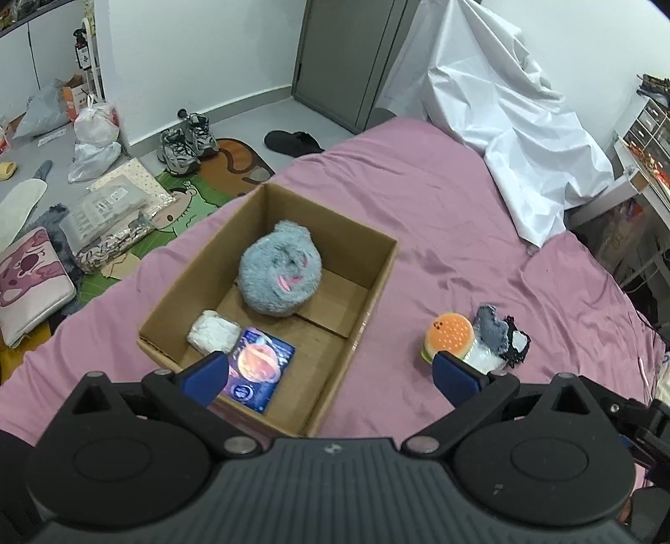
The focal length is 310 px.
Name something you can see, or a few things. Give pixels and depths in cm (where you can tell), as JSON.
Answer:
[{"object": "fluffy grey-blue plush", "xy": [279, 270], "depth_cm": 28.0}, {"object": "cushion", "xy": [32, 280]}, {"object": "burger plush", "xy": [448, 339], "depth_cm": 28.0}, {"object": "crumpled white sheet", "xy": [503, 113], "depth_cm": 60.6}, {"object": "open cardboard box", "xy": [379, 268]}, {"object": "blue planet-print packet", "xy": [260, 366], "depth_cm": 26.4}]

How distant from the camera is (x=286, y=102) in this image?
140.5cm

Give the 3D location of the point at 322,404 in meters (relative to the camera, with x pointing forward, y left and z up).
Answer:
(0.199, 0.006, -0.085)

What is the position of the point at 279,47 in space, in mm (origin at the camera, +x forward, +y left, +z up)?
(1135, 242, 1073)

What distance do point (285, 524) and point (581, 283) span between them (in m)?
0.611

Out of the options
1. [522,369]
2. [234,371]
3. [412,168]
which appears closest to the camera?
[234,371]

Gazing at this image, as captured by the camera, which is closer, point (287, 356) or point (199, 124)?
point (287, 356)

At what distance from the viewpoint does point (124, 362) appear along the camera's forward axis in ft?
0.846

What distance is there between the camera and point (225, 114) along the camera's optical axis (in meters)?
1.221

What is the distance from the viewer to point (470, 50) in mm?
546

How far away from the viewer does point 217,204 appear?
0.950 metres

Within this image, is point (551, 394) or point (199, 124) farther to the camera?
point (199, 124)

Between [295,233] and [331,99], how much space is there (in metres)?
1.302

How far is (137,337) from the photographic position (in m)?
0.200

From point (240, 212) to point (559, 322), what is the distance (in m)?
0.456

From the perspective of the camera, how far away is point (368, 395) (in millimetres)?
294

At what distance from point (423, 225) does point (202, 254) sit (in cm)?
30.7

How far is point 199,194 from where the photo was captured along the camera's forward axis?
957 mm
